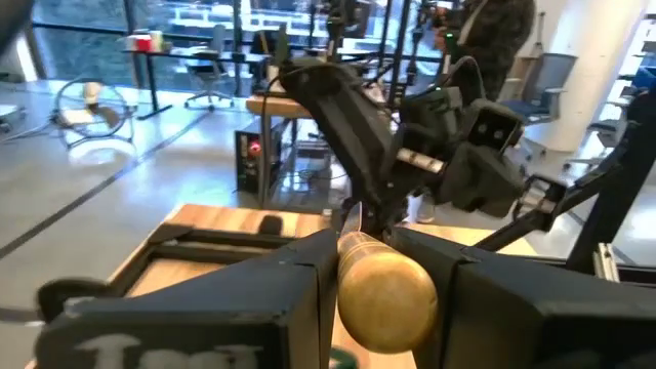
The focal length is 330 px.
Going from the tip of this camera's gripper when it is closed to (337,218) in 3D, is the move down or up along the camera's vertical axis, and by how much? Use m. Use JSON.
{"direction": "down", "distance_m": 0.043}

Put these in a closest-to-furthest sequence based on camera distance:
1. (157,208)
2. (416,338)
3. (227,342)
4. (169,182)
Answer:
(227,342) → (416,338) → (157,208) → (169,182)

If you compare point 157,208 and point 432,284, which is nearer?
point 432,284

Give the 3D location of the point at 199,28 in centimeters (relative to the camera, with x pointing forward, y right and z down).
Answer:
(394.9, -156.8, -191.2)

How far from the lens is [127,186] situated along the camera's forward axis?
2517 millimetres

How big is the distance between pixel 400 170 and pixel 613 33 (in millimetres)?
4150

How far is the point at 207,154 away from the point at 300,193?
1.261 m

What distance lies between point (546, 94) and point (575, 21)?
76.4 cm

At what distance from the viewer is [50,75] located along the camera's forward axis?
4.229 m

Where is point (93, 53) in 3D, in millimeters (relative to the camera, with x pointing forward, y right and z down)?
(4120, -2966, -1681)

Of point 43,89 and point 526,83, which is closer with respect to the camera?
point 526,83

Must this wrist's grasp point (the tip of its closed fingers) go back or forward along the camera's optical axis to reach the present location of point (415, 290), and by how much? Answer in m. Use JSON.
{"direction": "back", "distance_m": 0.046}

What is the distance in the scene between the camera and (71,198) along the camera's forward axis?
2.301 metres

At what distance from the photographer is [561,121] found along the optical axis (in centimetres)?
344.2

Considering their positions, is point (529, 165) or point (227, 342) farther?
point (529, 165)

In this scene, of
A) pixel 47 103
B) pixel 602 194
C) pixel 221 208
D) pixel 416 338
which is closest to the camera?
pixel 416 338

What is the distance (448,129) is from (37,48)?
5673 millimetres

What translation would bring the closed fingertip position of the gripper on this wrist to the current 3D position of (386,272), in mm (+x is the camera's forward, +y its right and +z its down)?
(-45, 1, -3)

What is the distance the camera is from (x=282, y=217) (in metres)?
0.689

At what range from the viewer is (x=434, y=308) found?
0.208ft

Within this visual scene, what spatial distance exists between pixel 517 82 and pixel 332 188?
251.3cm

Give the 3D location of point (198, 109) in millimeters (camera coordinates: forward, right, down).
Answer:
(4396, -1752, -1044)

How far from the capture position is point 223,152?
3231 millimetres

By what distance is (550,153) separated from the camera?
3482 mm

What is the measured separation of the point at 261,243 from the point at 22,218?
7.499 ft

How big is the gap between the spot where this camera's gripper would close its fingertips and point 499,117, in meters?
0.295

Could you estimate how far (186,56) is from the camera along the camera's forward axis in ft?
12.141
